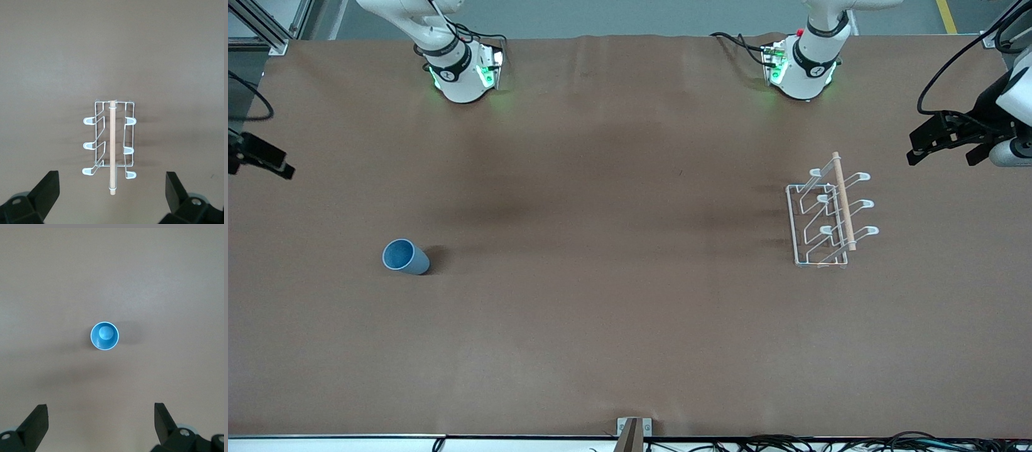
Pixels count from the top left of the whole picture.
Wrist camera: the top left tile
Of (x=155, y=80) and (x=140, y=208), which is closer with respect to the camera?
(x=155, y=80)

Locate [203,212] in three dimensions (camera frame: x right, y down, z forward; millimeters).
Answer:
(49, 54, 93)

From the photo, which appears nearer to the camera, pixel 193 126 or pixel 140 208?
pixel 193 126

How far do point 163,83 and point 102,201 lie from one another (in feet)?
1.574

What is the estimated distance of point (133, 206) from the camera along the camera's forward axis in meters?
0.666

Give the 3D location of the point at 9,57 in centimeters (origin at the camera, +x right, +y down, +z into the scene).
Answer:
(-34.2, -18.3, 62.3)

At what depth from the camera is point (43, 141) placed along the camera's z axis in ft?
2.135

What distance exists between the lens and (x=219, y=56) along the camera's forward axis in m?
0.587

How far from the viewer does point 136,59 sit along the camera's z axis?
60.2cm

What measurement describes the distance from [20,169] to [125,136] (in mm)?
397

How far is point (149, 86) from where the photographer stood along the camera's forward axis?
611mm

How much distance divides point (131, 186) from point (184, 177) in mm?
198

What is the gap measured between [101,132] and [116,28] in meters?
0.348

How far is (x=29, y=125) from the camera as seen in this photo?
0.646 metres

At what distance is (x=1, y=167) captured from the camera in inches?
26.34

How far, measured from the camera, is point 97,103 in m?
0.624

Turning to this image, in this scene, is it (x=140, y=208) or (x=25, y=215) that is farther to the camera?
(x=140, y=208)

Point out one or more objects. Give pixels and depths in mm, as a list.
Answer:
- holder [112, 175]: 469 mm
